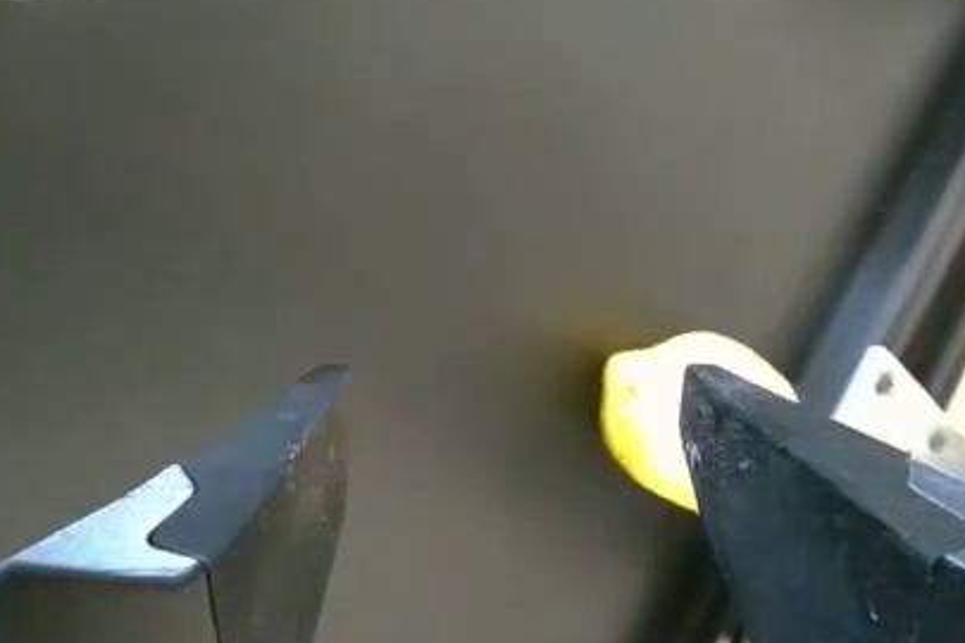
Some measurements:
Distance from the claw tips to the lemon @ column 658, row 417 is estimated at 4.6 inches.
